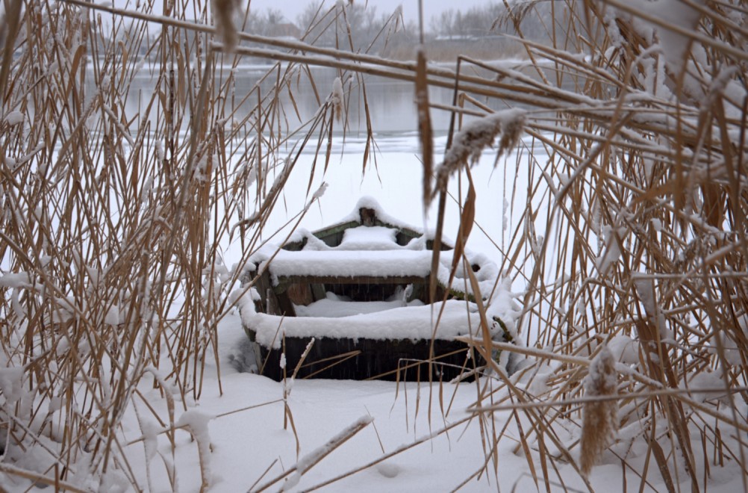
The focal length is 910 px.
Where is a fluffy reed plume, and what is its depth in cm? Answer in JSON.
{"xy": [599, 410], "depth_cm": 186.1}
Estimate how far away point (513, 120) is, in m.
1.82
